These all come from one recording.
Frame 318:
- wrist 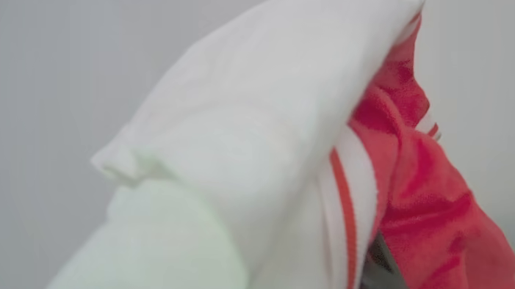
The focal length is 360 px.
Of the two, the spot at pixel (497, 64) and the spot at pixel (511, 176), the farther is the spot at pixel (511, 176).
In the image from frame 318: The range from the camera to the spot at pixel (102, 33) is 555 mm.
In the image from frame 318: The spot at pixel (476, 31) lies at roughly 351 mm from the camera.
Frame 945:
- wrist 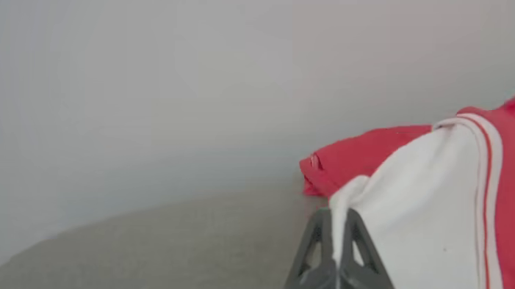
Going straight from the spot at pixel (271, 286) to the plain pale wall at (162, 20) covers 243 mm.
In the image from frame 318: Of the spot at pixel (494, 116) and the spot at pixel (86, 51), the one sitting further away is the spot at pixel (86, 51).
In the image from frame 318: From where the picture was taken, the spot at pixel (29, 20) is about 545 mm away.
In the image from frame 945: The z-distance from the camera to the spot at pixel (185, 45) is 358 mm.
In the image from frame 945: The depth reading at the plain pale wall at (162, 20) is 343 mm.
